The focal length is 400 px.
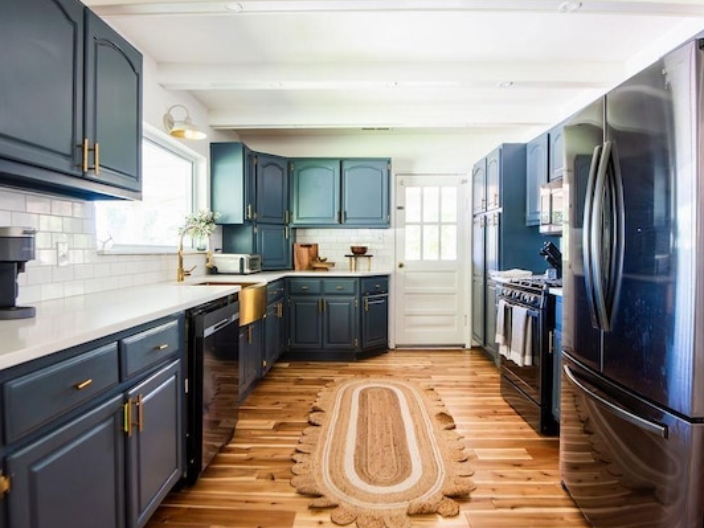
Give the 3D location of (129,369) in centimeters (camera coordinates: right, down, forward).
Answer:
(-77, 37, 136)

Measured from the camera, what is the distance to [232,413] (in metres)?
2.34

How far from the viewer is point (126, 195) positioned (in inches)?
80.4

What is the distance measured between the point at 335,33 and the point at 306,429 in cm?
261

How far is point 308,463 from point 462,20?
278 centimetres

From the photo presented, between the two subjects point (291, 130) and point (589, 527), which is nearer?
point (589, 527)

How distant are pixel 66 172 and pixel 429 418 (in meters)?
2.48

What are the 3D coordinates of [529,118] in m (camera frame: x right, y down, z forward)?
(1.74, -1.42, 3.90)

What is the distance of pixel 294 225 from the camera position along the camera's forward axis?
14.8ft

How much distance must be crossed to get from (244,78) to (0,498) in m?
2.93

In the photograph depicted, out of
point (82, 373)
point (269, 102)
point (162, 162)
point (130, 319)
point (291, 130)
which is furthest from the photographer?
point (291, 130)

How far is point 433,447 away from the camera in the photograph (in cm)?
231

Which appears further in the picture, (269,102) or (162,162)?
(269,102)

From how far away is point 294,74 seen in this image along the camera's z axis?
3037mm

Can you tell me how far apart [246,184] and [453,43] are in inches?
88.2

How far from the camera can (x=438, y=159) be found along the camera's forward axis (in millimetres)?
4746

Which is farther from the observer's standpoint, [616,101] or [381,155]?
[381,155]

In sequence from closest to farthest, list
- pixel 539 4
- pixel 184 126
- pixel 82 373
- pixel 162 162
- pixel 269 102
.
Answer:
1. pixel 82 373
2. pixel 539 4
3. pixel 184 126
4. pixel 162 162
5. pixel 269 102

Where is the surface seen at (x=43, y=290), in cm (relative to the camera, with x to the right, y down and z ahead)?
(-147, 13, 186)

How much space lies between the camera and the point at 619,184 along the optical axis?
1434mm

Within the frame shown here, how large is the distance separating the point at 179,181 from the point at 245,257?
0.90m

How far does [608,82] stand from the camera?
3.07m

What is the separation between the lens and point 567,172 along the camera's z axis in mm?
1824
